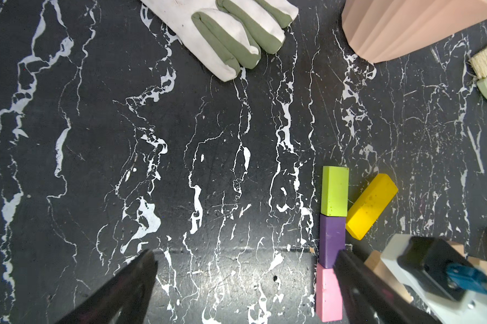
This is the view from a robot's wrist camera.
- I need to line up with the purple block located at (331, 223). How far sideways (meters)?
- right: 0.106 m
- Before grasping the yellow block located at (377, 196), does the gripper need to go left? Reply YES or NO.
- NO
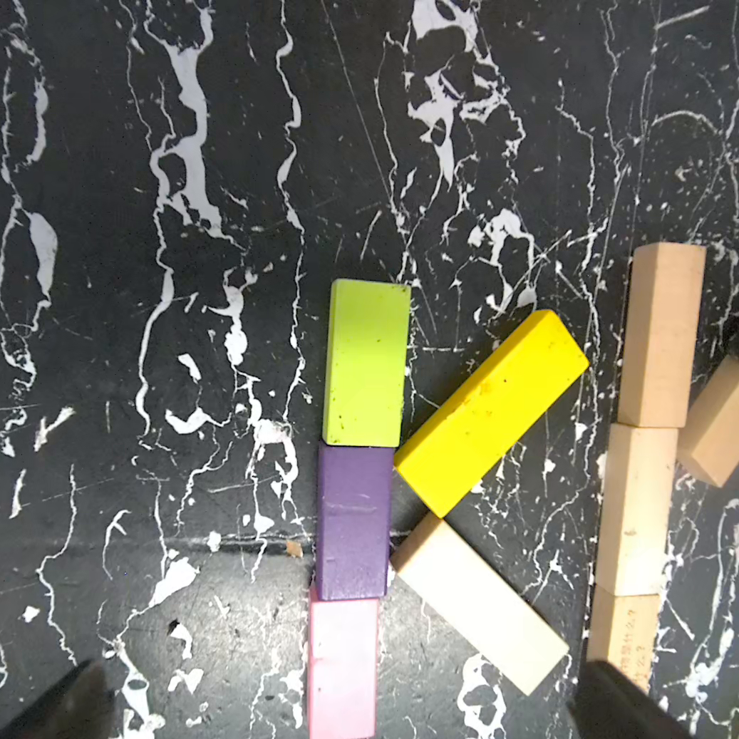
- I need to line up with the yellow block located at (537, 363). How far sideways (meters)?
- right: 0.079 m
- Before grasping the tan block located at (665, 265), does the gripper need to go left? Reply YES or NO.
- NO
